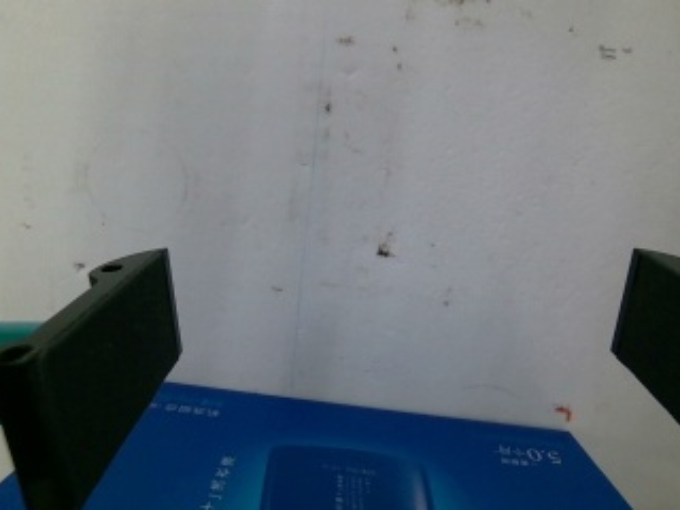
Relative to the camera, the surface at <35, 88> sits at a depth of 224 mm.
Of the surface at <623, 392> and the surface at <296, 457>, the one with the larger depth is the surface at <623, 392>.
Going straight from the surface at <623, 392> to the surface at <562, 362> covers 41 mm.
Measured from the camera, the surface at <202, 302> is 242 mm away.
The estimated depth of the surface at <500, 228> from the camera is 233 mm.
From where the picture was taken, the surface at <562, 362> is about 246 mm away.
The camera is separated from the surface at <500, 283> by 238 mm.
